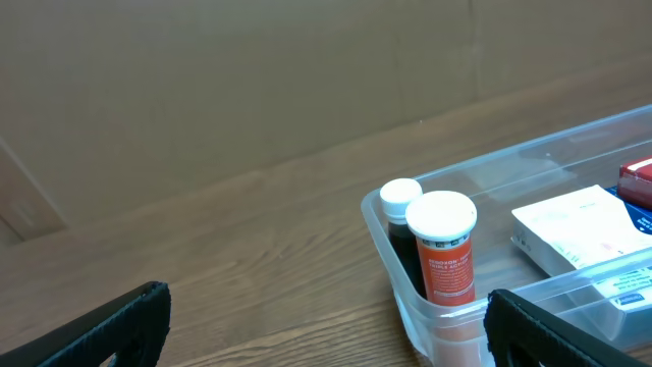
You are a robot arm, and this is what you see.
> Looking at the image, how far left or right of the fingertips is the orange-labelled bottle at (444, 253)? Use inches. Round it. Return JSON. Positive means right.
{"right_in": 2}
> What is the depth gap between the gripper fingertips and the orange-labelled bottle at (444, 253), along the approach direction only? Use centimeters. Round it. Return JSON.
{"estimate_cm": 5}
